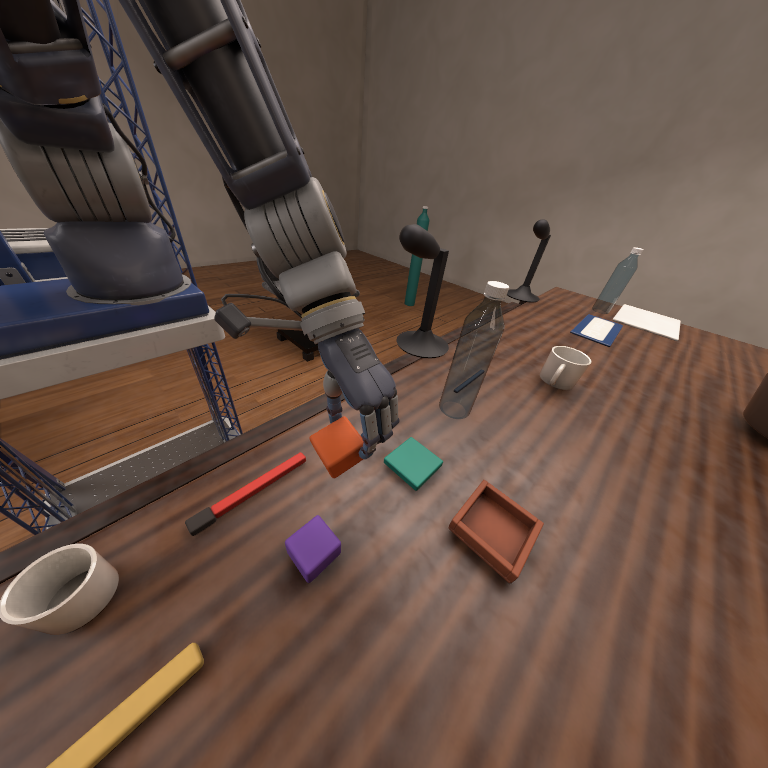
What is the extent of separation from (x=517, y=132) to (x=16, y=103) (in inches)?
152.00

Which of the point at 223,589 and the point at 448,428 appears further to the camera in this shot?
the point at 448,428

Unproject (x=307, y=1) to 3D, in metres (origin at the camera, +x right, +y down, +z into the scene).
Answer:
(-0.823, -4.113, 2.940)

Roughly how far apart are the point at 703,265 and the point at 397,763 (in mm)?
3651

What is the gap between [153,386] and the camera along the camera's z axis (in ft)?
5.409

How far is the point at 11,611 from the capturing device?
24.3cm

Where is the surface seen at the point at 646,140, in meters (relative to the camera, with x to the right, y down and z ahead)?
(2.179, -2.021, 2.269)

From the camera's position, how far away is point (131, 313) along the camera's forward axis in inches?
16.30

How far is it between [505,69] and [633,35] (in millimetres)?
1019

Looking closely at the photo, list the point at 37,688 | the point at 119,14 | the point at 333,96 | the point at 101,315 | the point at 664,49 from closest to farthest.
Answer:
1. the point at 37,688
2. the point at 101,315
3. the point at 664,49
4. the point at 119,14
5. the point at 333,96

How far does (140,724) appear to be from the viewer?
0.762ft

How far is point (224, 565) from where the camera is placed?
0.328 meters

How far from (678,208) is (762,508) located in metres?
3.067

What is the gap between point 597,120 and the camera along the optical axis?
2412 mm

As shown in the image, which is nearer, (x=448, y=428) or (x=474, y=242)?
(x=448, y=428)

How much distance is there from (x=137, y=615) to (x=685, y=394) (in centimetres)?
119.2

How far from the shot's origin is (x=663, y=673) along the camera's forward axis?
29.2 centimetres

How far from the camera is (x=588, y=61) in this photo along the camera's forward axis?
232.1 cm

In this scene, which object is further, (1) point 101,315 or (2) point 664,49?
(2) point 664,49

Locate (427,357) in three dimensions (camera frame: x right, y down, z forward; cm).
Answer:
(11.9, -7.3, 74.9)

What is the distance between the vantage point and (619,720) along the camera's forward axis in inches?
10.34

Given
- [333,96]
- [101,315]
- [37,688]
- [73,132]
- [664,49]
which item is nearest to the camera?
[37,688]

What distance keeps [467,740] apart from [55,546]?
0.582 m
